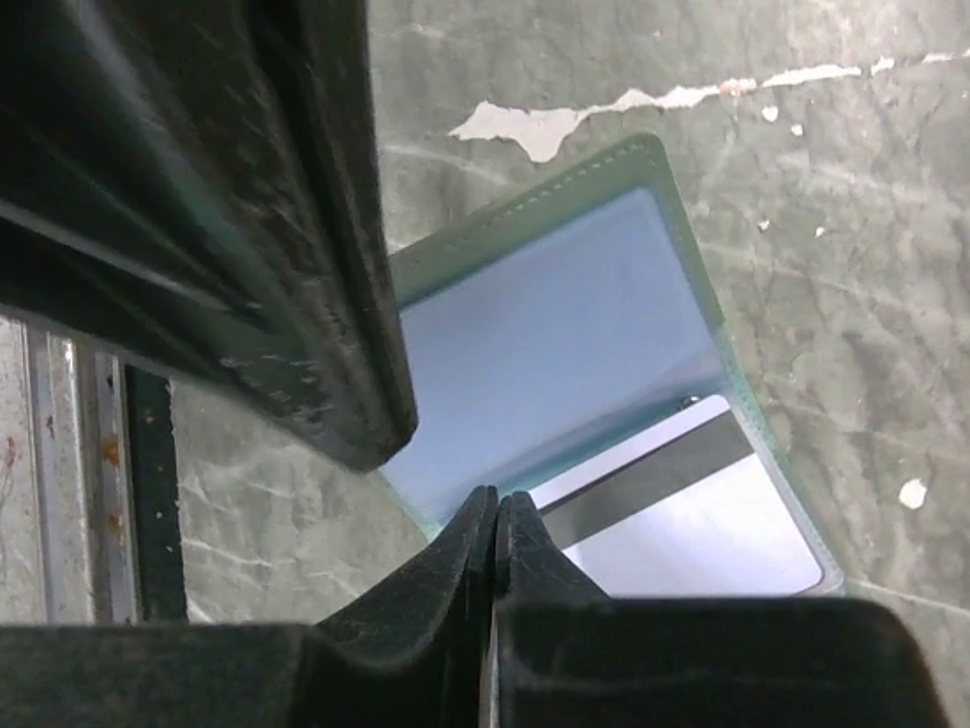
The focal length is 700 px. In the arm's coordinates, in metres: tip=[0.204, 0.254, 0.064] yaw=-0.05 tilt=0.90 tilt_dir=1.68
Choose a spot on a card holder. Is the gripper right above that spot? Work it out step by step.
Card holder: pixel (568, 344)
Where the gripper would land: (544, 480)
Error right in the picture: about 0.005 m
Error up in the picture: about 0.037 m
Picture right, in the arm's axes = (cos(yaw), sin(yaw)) = (cos(-0.05), sin(-0.05)) = (0.999, -0.050)
Picture up, in the arm's axes = (-sin(yaw), cos(yaw)) = (0.050, 0.999)
Move = error right * picture right + error up * picture up = 0.005 * (0.999, -0.050) + 0.037 * (0.050, 0.999) = (0.007, 0.037) m
Goal = tip + move = (0.204, 0.254) + (0.007, 0.037) = (0.211, 0.291) m
Length of the move = sqrt(0.007^2 + 0.037^2) = 0.038 m
Lined up (within 0.02 m)? 0.038 >= 0.02, so no
